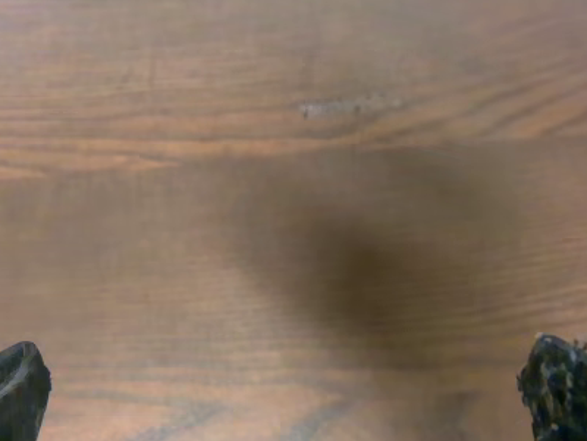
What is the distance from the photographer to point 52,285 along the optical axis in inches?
13.03

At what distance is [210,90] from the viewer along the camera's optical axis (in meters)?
0.402

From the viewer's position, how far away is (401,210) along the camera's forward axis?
0.350 m

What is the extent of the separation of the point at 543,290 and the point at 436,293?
7.1cm

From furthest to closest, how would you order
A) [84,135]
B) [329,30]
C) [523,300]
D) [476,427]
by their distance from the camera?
[329,30]
[84,135]
[523,300]
[476,427]

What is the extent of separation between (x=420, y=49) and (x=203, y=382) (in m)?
0.324

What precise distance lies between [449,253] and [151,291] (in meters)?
0.209

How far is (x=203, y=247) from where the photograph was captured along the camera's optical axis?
0.341m

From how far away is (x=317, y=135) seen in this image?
0.380m

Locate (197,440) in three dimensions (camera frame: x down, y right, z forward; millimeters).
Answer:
(133, -59, 287)

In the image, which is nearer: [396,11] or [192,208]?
[192,208]

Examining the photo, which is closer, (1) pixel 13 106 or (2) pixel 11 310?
(2) pixel 11 310

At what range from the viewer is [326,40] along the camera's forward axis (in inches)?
16.68

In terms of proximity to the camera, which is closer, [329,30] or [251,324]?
[251,324]

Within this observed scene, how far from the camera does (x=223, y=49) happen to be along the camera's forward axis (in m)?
0.423

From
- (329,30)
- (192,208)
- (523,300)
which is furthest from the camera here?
(329,30)

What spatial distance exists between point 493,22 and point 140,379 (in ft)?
1.352

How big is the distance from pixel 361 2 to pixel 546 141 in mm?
207

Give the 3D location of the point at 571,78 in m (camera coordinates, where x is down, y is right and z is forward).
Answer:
(-0.117, 0.229, 0.398)

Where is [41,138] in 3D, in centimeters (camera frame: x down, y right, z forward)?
(-6.8, -20.9, 38.5)

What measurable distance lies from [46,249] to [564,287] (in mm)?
364

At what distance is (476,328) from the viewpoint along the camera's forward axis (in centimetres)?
31.3

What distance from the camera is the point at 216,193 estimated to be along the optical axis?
0.360 m
